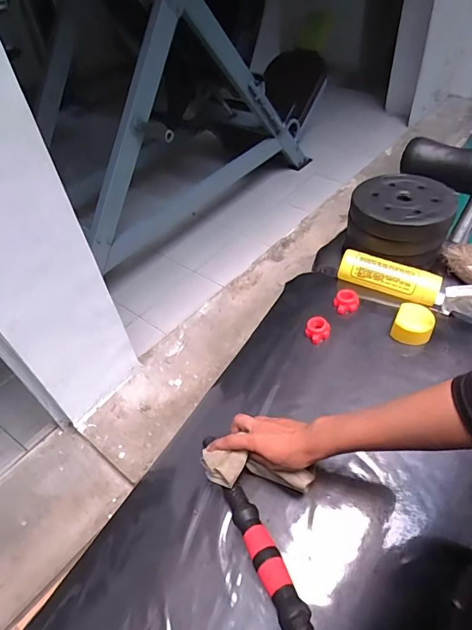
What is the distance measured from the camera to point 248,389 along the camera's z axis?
2.250ft

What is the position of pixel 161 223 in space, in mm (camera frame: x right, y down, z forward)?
(-423, -518, 2378)

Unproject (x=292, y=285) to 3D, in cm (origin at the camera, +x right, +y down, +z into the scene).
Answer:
(11.5, -6.0, 84.3)

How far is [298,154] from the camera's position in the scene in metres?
2.640

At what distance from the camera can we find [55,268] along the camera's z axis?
993 millimetres

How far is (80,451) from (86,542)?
25.4 centimetres

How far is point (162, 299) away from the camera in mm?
1985

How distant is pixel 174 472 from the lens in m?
0.617

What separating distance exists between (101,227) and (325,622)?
1.623 metres

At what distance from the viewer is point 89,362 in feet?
4.064

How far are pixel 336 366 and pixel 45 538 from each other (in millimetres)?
954

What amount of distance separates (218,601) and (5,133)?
32.76 inches

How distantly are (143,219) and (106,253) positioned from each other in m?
0.583

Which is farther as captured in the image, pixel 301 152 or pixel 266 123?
pixel 301 152

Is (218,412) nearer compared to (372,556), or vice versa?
(372,556)

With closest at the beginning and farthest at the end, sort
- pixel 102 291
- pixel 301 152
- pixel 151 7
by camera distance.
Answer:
pixel 102 291
pixel 151 7
pixel 301 152

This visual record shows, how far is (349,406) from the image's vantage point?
0.617 meters

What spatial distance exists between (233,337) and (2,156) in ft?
2.969

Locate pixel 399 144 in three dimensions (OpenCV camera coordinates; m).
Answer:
(0.836, -0.874, 2.141)

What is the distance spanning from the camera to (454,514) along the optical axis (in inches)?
21.26

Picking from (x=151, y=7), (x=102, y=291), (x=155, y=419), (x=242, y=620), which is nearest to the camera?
(x=242, y=620)

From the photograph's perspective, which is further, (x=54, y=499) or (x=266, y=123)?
(x=266, y=123)

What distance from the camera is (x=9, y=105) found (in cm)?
74.9
